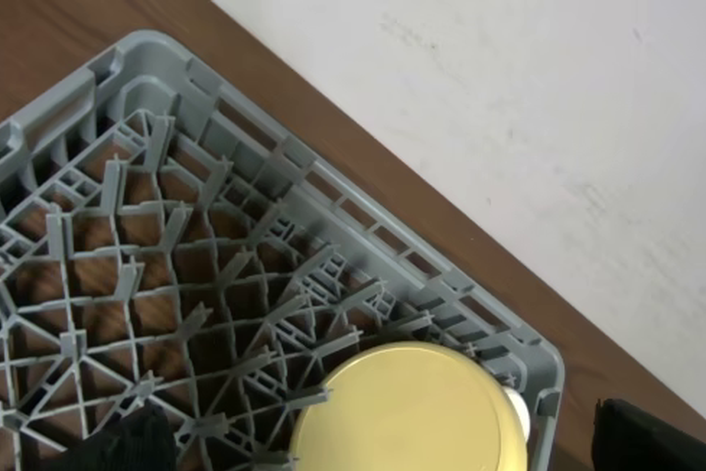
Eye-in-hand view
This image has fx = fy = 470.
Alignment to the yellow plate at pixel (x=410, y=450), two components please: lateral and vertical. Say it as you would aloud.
right: twenty-four millimetres / down: one hundred ninety-six millimetres
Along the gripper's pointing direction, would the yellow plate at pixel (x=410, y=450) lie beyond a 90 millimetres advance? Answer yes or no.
yes
